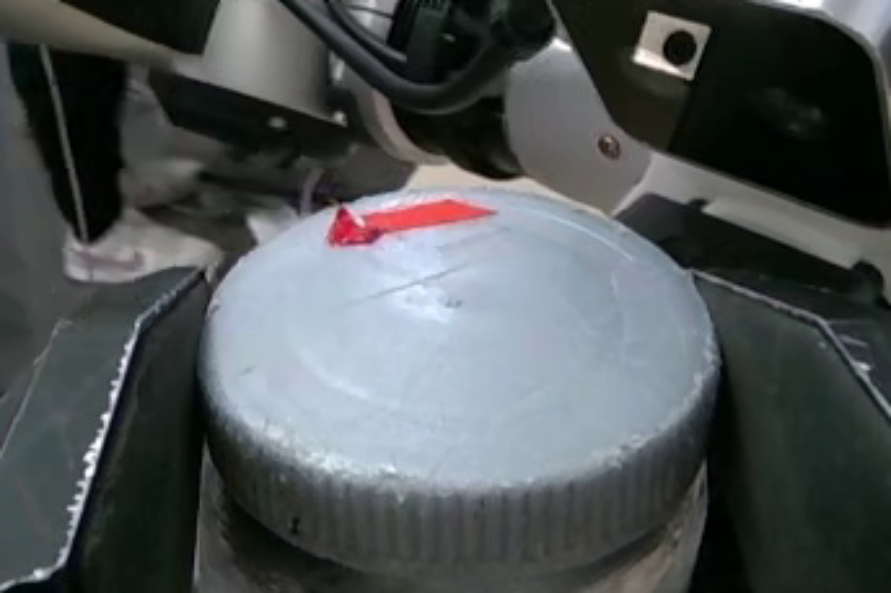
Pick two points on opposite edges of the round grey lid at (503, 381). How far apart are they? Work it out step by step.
True size: about 4.2 cm
Opposite edges: (203, 381), (716, 381)
Size in the image = 716 - 203 = 513 px
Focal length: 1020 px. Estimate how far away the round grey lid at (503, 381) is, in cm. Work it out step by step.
Depth = focal length * true size / size in the image = 1020 * 4.2 / 513 = 8.4 cm
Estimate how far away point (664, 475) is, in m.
0.079
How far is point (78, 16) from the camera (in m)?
0.280
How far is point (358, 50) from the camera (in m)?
0.272
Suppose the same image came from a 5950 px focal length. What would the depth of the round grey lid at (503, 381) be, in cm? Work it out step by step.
Depth = focal length * true size / size in the image = 5950 * 4.2 / 513 = 48.7 cm
